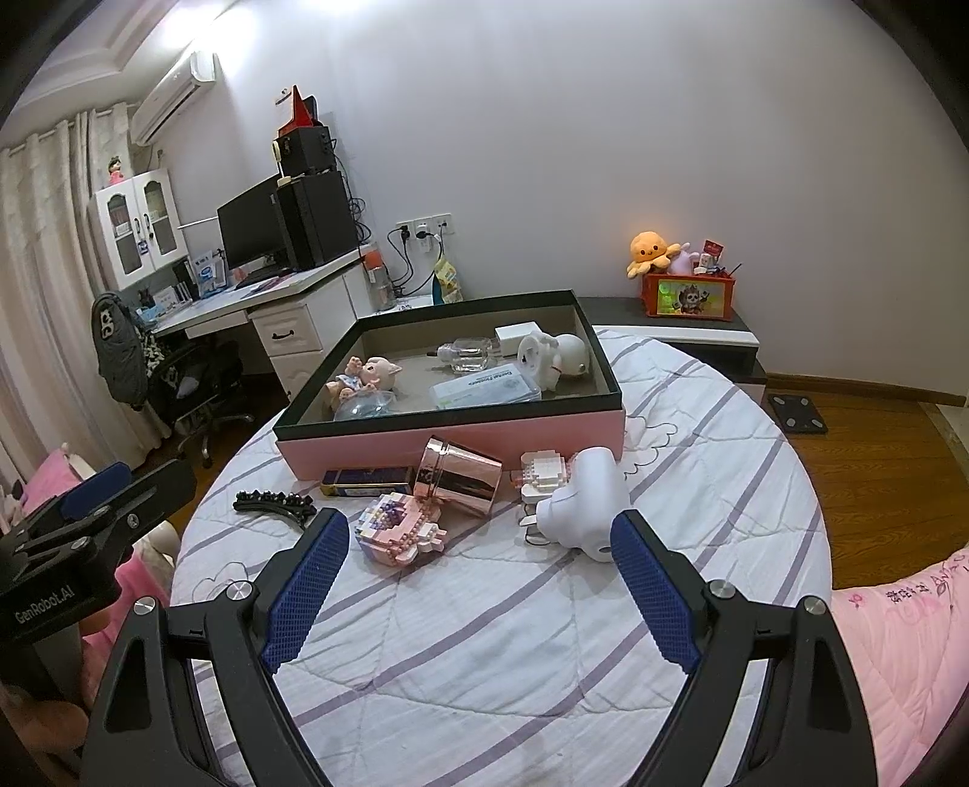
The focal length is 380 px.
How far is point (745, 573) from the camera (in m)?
0.17
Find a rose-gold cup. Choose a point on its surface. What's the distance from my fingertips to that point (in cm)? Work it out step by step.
Where the fingertips would meet: at (480, 518), depth: about 12.9 cm
Rose-gold cup: at (452, 474), depth: about 23.6 cm
Forward = object depth - fingertip depth = 23.6 - 12.9 = 10.7 cm
Right of the fingertips: about -1.7 cm
Down from the fingertips: about 0.1 cm
Total distance = sqrt(forward^2 + right^2 + down^2) = sqrt(10.7^2 + (-1.7)^2 + 0.1^2) = 10.8 cm
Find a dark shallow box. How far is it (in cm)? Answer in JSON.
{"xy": [583, 413], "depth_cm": 25.0}
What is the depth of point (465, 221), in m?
1.35
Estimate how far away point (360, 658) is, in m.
0.17
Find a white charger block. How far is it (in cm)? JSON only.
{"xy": [509, 334], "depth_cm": 41.8}
